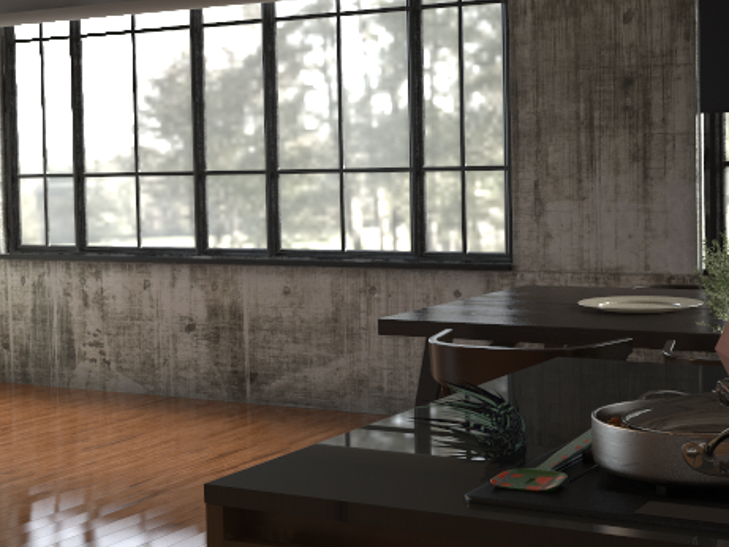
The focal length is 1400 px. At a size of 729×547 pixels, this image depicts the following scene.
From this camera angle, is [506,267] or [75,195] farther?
[75,195]

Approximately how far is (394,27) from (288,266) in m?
1.75

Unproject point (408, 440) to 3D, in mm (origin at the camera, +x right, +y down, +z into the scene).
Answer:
(65, 246, 2085)

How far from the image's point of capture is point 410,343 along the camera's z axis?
905cm

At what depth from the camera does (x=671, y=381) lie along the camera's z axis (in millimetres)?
2573

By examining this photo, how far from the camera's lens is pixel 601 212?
8359 mm

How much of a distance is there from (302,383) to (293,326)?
39 centimetres

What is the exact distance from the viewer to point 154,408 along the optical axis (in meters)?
9.56

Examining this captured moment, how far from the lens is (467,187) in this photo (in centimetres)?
888

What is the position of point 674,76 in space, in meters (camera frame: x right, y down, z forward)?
(1.78, -1.13, 8.07)

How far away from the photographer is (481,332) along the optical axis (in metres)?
5.69

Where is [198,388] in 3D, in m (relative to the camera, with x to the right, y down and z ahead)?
(-1.18, 0.81, 9.91)

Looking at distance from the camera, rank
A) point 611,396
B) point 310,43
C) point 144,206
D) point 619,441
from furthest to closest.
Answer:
point 144,206 > point 310,43 > point 611,396 > point 619,441

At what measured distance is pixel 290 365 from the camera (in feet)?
31.2

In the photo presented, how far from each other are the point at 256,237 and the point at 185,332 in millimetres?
880

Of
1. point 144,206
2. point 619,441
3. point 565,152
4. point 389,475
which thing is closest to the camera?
point 619,441

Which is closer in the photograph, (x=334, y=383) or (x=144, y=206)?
(x=334, y=383)

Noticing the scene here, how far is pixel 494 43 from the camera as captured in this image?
8.71 m

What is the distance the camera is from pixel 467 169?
886 cm

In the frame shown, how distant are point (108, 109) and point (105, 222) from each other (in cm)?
83

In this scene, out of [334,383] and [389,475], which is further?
[334,383]

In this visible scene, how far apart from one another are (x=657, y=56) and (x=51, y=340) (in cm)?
505

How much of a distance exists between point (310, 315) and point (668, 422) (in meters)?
7.71
